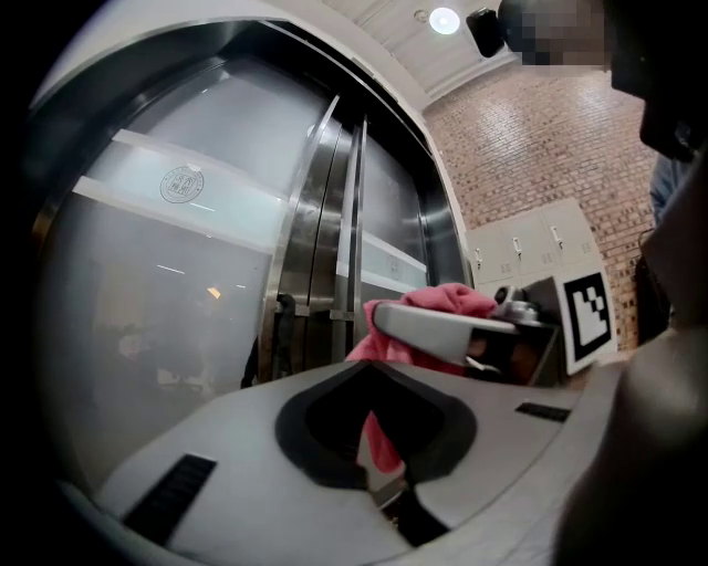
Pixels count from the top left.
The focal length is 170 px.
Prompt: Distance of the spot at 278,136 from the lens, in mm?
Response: It's about 486mm away.

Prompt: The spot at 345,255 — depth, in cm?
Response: Roughly 60cm.

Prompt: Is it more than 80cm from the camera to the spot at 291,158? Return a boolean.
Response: False

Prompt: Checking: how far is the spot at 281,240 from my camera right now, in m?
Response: I'd say 0.37m.

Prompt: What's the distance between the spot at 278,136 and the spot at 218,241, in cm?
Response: Around 49cm, point to point.

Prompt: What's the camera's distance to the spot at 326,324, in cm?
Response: 49cm from the camera.

